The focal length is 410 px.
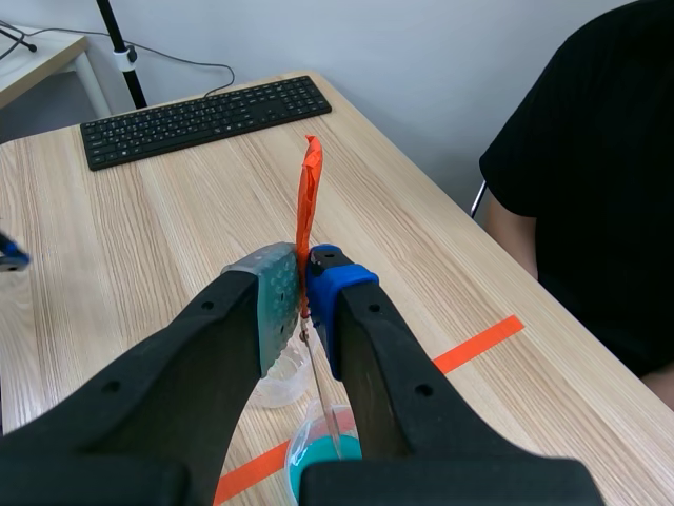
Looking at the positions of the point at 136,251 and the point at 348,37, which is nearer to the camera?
the point at 136,251

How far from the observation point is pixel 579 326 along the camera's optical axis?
0.494 metres

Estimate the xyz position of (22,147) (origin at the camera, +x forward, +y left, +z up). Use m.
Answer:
(0.678, 0.535, 0.174)

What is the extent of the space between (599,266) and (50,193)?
800 millimetres

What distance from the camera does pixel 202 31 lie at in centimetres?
86.0

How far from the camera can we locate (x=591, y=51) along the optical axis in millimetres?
473

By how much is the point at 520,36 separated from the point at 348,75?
1.096 ft

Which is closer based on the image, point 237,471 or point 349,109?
point 237,471

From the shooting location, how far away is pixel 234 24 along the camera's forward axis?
835mm

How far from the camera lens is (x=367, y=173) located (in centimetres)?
66.6

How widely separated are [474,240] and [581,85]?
8.99 inches

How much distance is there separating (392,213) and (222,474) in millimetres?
396

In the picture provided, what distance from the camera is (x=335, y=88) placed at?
0.883m

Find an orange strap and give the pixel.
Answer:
(309, 205)

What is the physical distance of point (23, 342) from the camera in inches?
18.09

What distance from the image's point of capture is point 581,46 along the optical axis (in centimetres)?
48.5

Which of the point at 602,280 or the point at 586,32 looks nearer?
the point at 586,32

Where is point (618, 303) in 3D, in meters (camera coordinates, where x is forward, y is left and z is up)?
(0.559, -0.379, -0.072)
